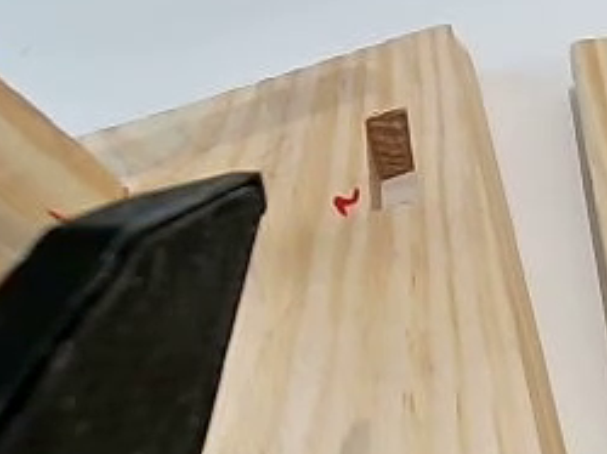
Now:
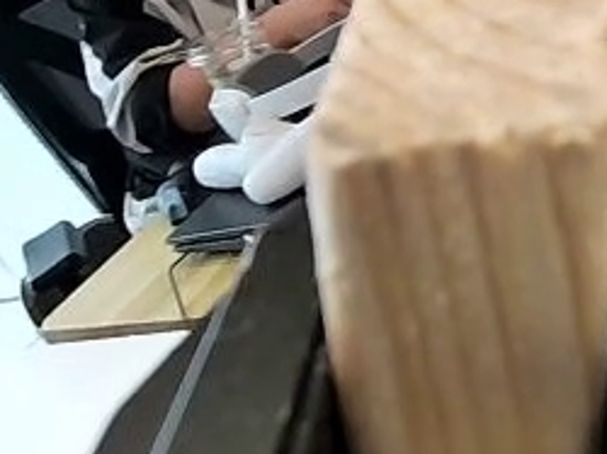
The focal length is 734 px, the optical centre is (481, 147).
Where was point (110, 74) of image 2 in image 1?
out of view
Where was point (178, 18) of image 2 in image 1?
out of view
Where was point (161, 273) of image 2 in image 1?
out of view
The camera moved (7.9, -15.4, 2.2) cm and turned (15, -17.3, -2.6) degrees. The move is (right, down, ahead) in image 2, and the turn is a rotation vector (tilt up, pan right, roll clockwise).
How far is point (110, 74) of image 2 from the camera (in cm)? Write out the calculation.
Same point in image 1: out of view, so can't triangulate
Estimated depth ≈ 100.8 cm
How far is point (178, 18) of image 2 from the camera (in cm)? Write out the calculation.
Same point in image 1: out of view, so can't triangulate
Estimated depth ≈ 100.6 cm
